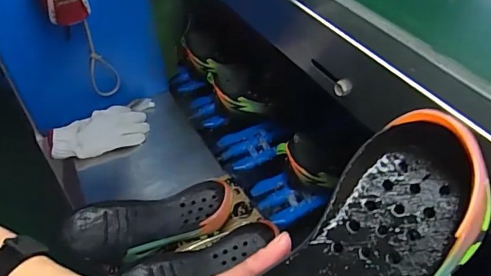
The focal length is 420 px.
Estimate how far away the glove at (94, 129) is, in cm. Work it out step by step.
Edge pixels: (50, 151), (148, 123)
Actual size ~ 19.9 cm
Size in pixels = sqrt((148 - 50)**2 + (151 - 123)**2) = 102 px
Distance = focal length * actual size / size in pixels = 420 * 19.9 / 102 = 81.9 cm
